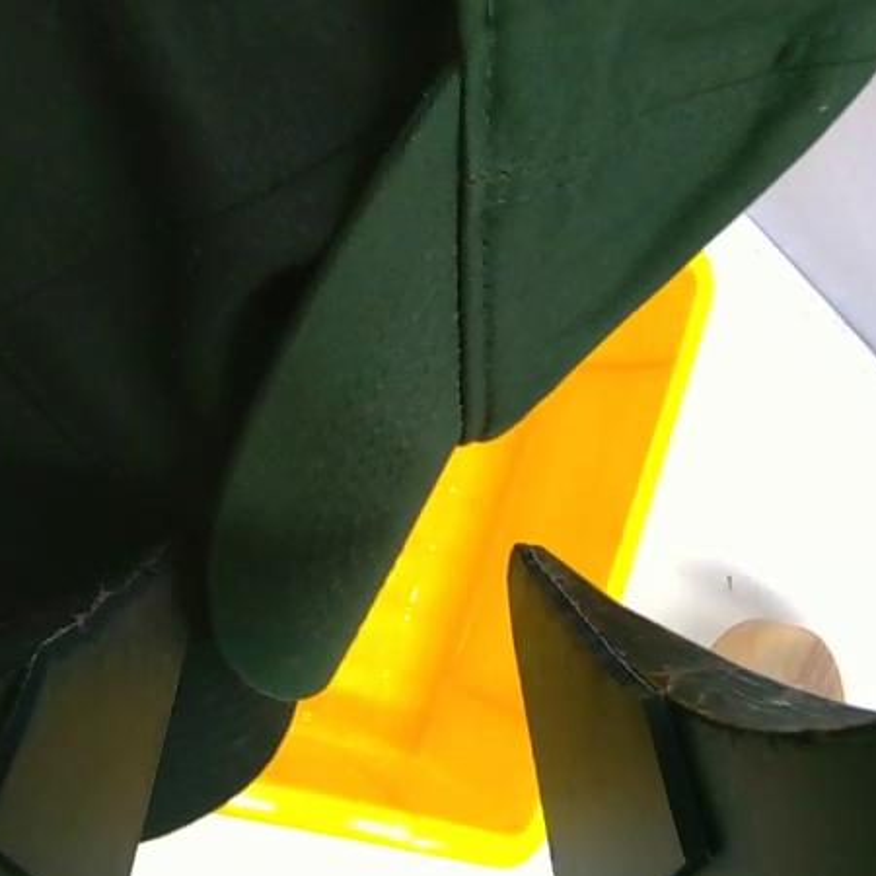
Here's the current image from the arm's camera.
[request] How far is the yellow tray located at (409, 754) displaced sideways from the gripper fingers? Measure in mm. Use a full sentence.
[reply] The sideways correction needed to align the end effector with the yellow tray located at (409, 754) is 19 millimeters to the right.
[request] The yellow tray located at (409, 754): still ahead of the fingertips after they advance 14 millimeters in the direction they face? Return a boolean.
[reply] True
